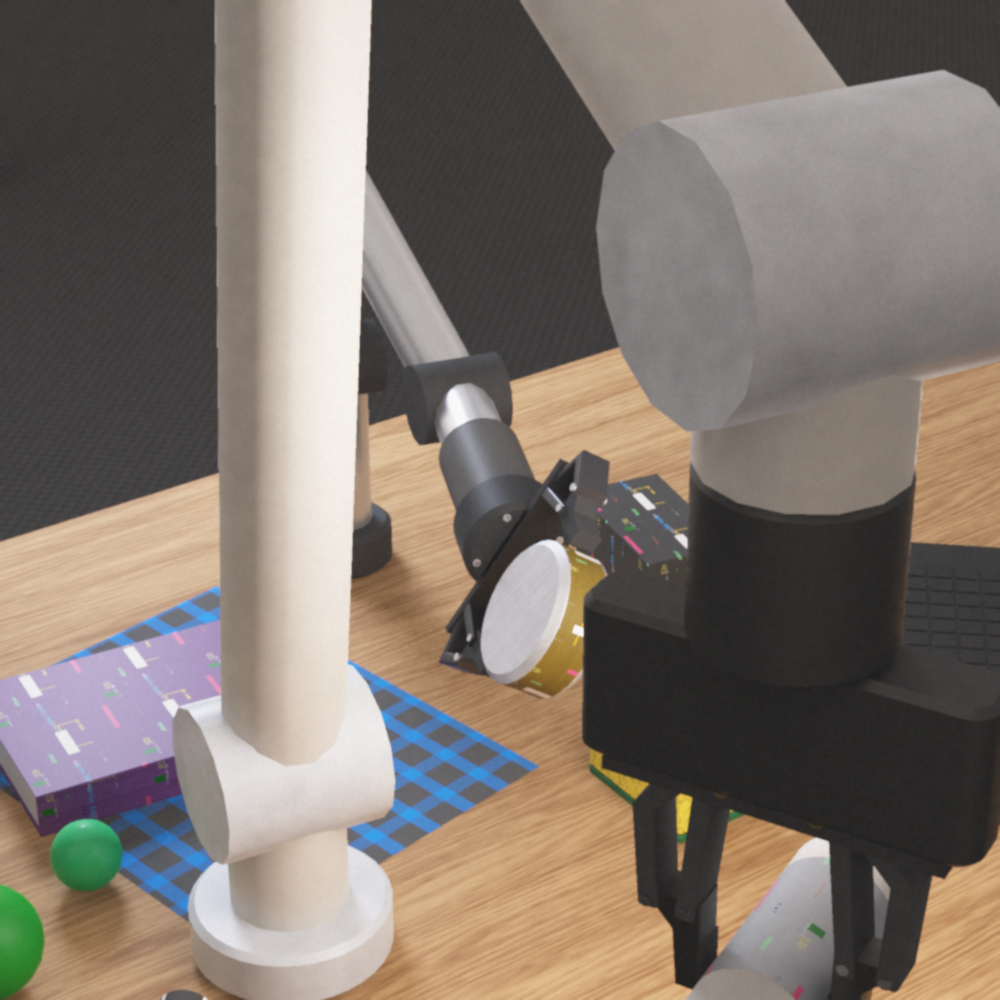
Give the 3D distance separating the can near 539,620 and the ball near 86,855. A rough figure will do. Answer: 0.3 meters
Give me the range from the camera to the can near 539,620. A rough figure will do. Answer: 1.3 meters
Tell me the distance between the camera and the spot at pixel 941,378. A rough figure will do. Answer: 2.0 meters
